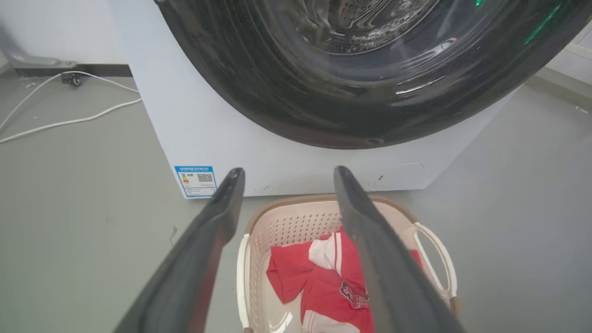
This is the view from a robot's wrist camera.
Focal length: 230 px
deeper of the surface at (53, 235) and the surface at (243, 122) - the surface at (53, 235)
the surface at (54, 236) z-depth - 47.7 cm
estimated depth of the surface at (272, 250) - 47.8 cm
the surface at (53, 235) to the surface at (307, 48) straight line - 66.8 cm
